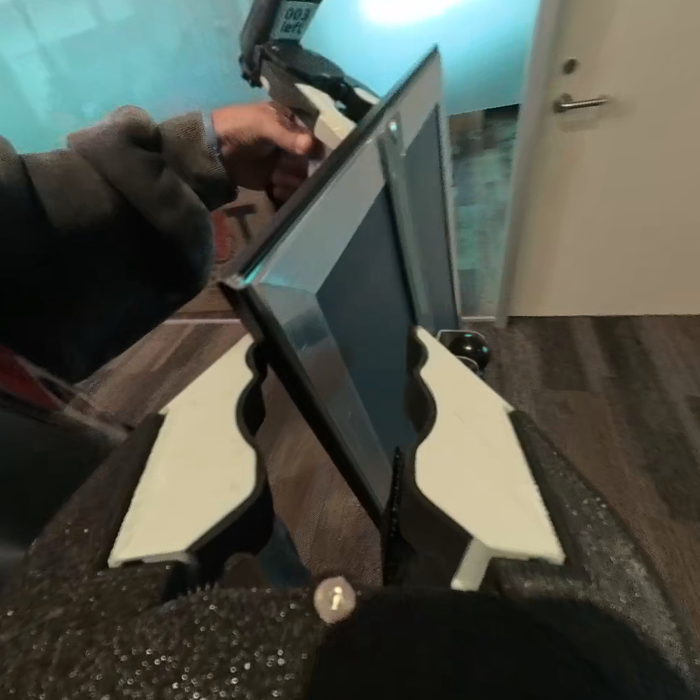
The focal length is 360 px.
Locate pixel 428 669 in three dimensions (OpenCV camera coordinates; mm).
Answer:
(10, 39, 43)

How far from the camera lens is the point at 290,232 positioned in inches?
4.91

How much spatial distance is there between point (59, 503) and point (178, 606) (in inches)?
9.04

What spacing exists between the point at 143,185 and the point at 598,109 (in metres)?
1.547

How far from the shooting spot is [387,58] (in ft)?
4.375

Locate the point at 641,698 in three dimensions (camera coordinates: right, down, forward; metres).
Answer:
(0.036, 0.043, 0.044)

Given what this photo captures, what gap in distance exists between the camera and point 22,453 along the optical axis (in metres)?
0.213

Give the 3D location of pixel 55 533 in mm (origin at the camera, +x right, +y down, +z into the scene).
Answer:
(-52, 32, 61)

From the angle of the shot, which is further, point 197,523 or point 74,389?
point 74,389

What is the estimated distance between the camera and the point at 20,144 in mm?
1926

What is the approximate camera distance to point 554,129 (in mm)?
1350

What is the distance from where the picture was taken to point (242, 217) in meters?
1.576

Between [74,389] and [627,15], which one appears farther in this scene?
[627,15]

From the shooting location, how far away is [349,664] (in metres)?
0.043

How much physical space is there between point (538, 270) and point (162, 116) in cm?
184.4

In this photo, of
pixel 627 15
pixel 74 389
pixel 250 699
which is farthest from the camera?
pixel 627 15

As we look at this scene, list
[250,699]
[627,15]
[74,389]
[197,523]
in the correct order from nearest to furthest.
[250,699]
[197,523]
[74,389]
[627,15]

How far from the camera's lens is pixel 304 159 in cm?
34.7

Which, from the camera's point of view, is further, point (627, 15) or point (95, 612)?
point (627, 15)

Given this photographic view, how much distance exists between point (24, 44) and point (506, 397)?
258.8 cm

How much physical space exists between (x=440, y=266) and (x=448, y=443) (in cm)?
41.4

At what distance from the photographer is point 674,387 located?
142.2 centimetres

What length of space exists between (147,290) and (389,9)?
1412 mm
